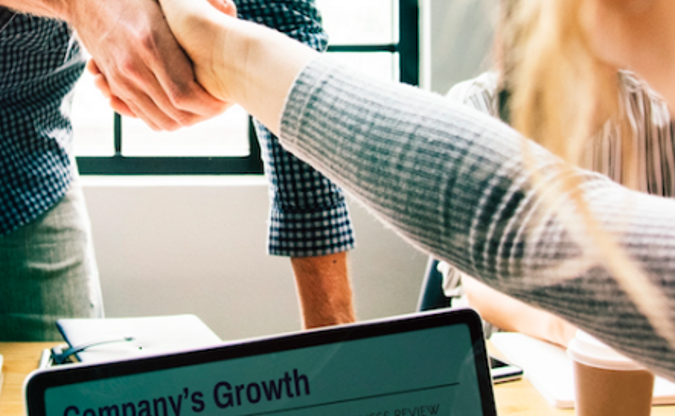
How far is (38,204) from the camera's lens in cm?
147

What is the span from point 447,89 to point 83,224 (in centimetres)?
164

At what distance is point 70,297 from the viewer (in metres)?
1.51

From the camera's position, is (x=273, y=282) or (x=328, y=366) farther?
(x=273, y=282)

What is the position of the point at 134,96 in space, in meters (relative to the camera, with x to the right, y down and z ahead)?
(-0.23, -0.13, 1.03)

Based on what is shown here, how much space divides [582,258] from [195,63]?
488 millimetres

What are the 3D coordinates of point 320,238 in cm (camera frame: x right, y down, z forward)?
(-3, 4, 132)

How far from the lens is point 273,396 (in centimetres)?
65

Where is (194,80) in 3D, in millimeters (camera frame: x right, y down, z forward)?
(-154, -137, 965)

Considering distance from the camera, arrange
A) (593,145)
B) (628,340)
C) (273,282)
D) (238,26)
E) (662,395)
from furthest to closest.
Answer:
(273,282) → (593,145) → (662,395) → (238,26) → (628,340)

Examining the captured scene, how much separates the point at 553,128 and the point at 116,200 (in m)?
2.55

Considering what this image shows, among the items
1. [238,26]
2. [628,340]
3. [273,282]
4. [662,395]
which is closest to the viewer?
[628,340]

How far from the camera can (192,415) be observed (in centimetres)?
64

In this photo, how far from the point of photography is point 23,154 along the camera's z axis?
4.80 feet

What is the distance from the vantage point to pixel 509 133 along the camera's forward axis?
2.35ft

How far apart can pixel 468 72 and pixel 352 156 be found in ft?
7.74

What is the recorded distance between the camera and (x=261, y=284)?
2.95 metres

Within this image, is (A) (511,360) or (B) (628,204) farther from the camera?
(A) (511,360)

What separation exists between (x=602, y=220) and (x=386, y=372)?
0.19 m

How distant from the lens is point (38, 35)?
140 centimetres

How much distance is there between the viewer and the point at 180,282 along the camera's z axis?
116 inches

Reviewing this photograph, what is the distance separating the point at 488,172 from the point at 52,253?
3.28 ft
